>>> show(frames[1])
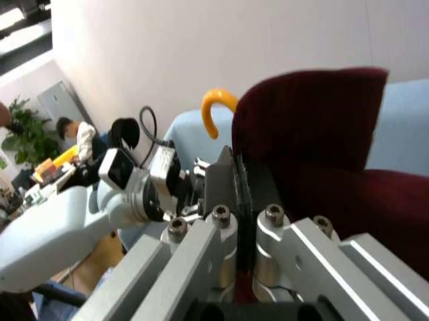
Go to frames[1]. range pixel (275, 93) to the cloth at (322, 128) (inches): 1.4
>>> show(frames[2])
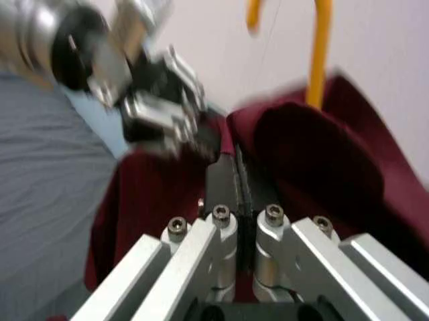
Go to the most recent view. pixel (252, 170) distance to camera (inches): 4.8
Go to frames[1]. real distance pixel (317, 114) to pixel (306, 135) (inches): 0.5
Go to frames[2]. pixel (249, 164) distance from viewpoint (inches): 4.9
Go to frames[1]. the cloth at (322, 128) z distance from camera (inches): 5.4
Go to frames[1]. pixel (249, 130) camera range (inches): 5.5
